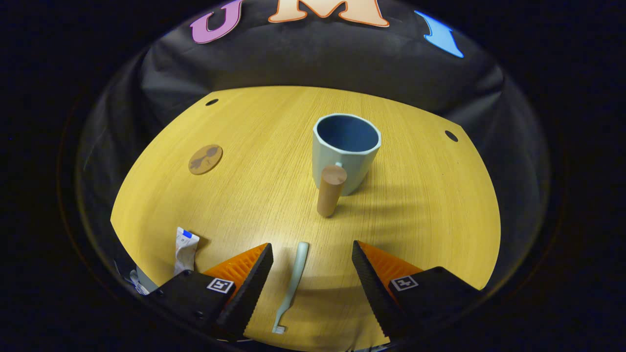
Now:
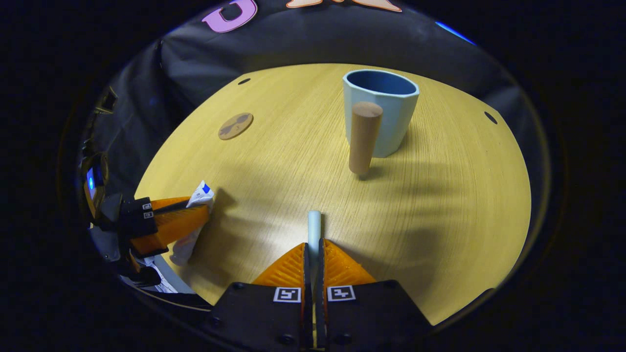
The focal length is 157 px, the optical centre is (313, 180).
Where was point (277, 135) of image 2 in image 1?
[247, 173]
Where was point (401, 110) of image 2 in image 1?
[363, 161]
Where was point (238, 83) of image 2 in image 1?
[206, 104]
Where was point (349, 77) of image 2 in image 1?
[319, 127]
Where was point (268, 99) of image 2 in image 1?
[236, 129]
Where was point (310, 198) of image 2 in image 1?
[285, 236]
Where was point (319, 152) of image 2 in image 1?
[288, 192]
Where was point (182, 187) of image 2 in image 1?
[158, 221]
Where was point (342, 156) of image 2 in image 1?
[309, 196]
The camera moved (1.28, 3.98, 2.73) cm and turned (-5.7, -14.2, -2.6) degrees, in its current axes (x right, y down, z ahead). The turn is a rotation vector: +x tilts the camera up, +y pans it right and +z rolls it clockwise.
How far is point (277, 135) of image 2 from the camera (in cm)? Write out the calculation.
Match in image 1: (247, 173)
Lens distortion: too large to triangulate
Depth by eye ~ 23.7 cm
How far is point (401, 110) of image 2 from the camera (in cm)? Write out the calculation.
Match in image 1: (363, 161)
Lens distortion: too large to triangulate
Depth by eye ~ 11.3 cm
